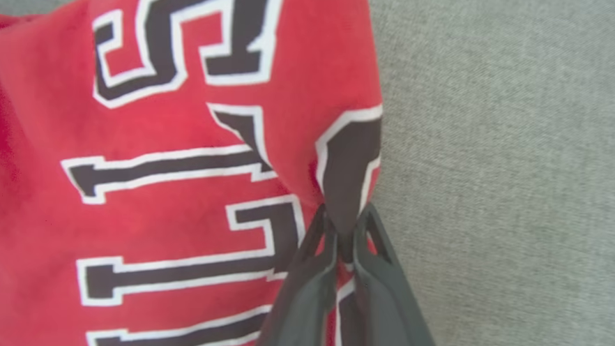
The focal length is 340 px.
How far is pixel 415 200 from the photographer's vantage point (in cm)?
13.2

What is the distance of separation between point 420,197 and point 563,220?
0.061 metres

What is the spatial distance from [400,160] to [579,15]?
0.339ft

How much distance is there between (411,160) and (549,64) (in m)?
0.073

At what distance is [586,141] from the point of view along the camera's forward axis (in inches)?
5.07

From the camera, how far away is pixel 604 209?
0.125 metres

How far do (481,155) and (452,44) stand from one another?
0.048 m

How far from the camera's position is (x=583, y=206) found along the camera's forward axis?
0.413 feet

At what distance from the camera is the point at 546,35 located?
137 millimetres

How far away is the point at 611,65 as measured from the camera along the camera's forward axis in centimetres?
13.3

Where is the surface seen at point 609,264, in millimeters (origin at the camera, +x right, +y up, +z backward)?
(126, -38, -123)

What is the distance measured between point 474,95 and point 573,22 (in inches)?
2.26

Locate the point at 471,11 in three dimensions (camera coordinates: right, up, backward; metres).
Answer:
(0.068, 0.068, -0.141)

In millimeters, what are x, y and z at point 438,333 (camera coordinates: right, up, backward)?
(53, -65, -128)

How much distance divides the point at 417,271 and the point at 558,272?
0.059m

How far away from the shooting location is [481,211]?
0.424 feet

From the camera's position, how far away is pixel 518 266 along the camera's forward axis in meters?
0.126

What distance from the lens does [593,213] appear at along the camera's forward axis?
0.125 meters
